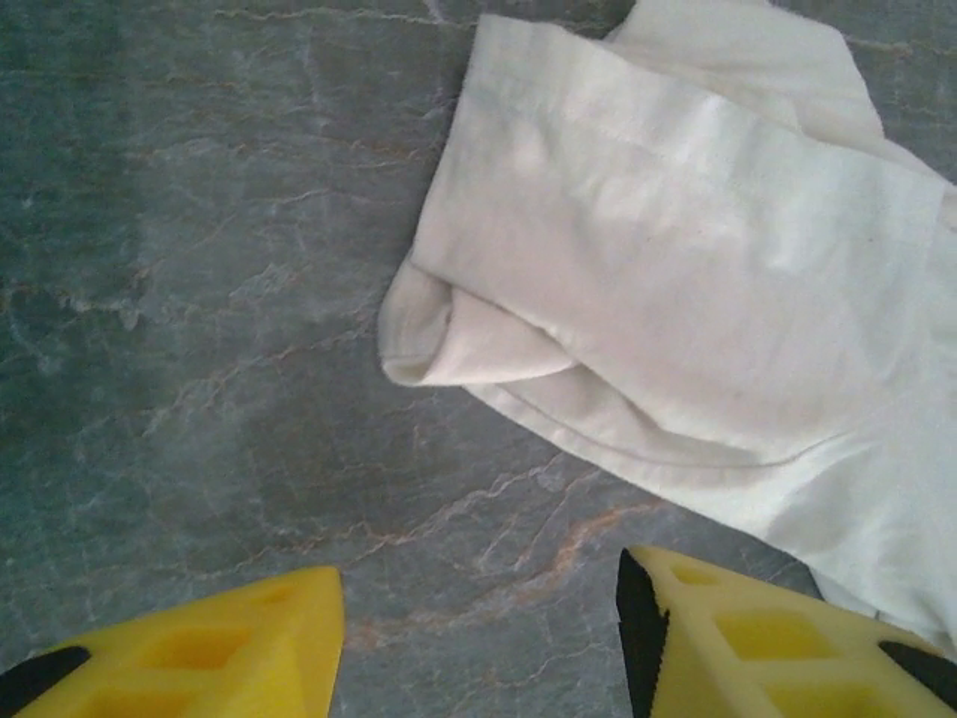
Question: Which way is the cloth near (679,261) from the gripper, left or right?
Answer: Right

